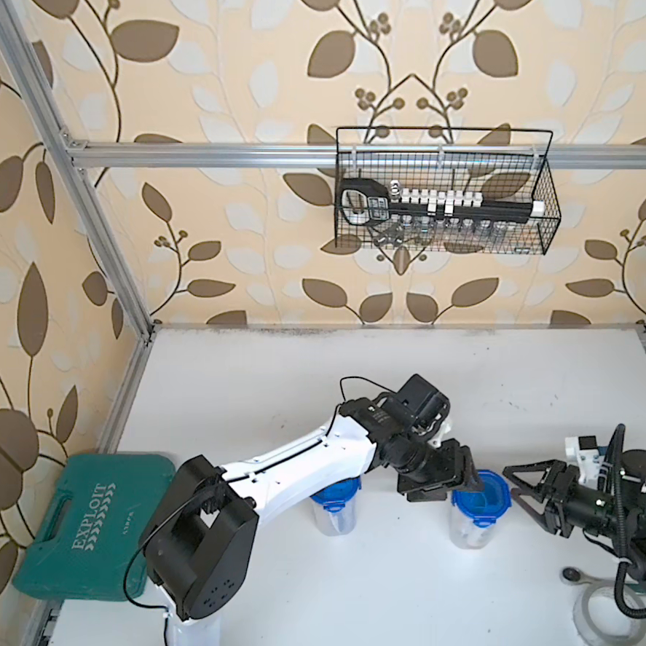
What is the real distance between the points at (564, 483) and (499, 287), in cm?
56.6
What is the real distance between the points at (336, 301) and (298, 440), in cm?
67.7
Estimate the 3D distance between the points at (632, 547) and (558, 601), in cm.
26.2
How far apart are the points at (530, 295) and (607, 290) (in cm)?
17.0
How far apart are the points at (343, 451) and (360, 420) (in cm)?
6.3
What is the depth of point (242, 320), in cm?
125.6
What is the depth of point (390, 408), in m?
0.693
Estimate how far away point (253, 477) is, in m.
0.507
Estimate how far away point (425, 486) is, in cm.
75.1
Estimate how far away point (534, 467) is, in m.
0.771
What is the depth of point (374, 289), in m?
1.179
